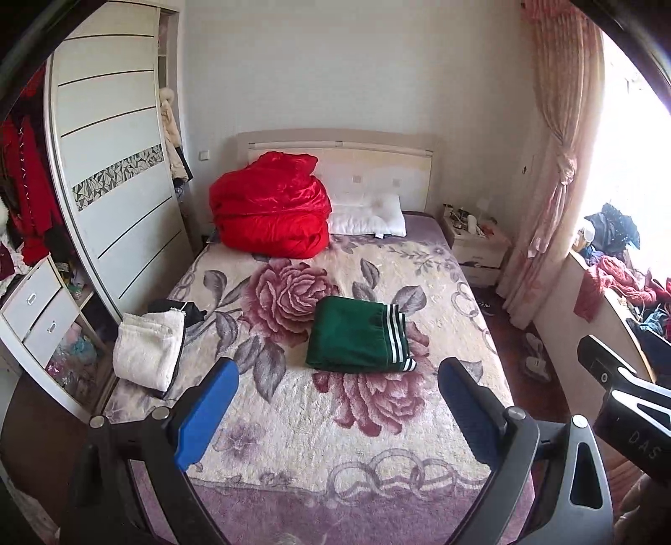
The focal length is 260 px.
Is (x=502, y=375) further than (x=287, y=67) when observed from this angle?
No

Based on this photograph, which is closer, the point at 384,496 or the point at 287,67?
the point at 384,496

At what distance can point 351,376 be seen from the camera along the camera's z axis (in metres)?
0.788

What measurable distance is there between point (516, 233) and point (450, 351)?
139.4 cm

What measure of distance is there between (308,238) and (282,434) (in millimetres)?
886

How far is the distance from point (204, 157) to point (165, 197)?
43.6cm

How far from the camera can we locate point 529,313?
1423 millimetres

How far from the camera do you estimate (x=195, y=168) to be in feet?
5.511

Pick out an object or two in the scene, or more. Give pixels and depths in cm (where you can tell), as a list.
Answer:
- headboard (377, 162): 156.8 cm
- white sliding-door wardrobe (117, 176)
- folded green garment (356, 336): 84.7 cm
- bed (419, 440): 61.5 cm
- bundled red quilt (270, 210): 115.1 cm
- rose-patterned blanket (293, 419): 66.5 cm

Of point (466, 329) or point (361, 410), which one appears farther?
point (466, 329)

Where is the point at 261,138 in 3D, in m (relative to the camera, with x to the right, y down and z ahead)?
(-0.521, -1.002, 1.505)

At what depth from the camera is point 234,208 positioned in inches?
44.38

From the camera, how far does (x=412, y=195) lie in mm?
1707

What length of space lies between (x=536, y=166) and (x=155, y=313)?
7.490 ft

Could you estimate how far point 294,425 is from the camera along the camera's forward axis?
0.652m

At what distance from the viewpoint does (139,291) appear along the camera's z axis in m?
1.314

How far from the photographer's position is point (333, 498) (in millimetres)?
490

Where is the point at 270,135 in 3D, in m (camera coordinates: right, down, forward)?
(-0.459, -1.018, 1.492)
